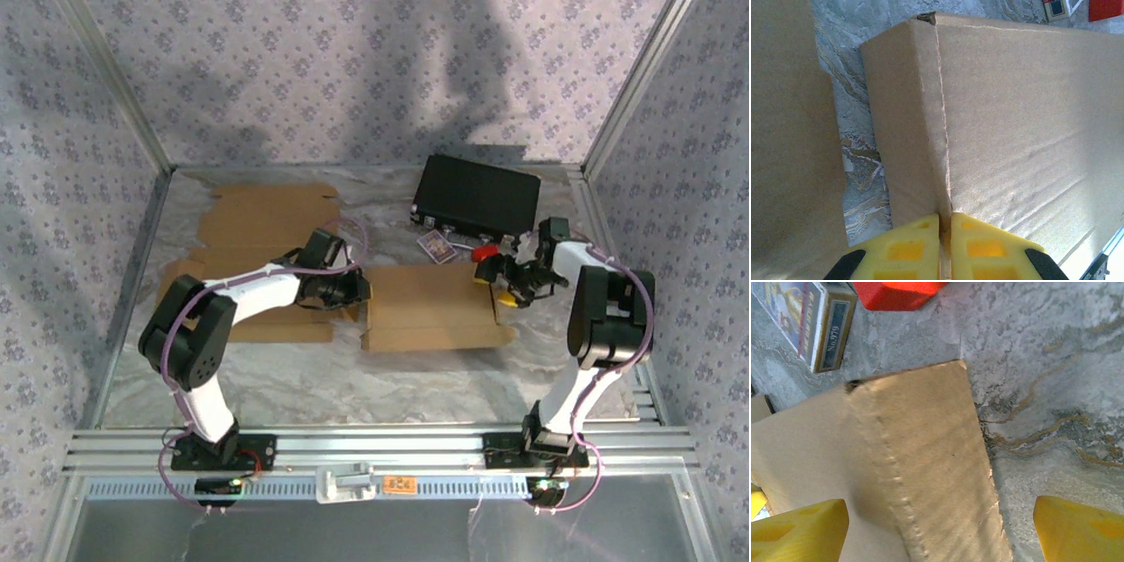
### how much further forward from the jaw tips to the box located at <1013, 116>
~3.9cm

### Alignment to the box located at <1013, 116>, two components please: lateral and vertical.
Right by 3.5cm / up by 3.3cm

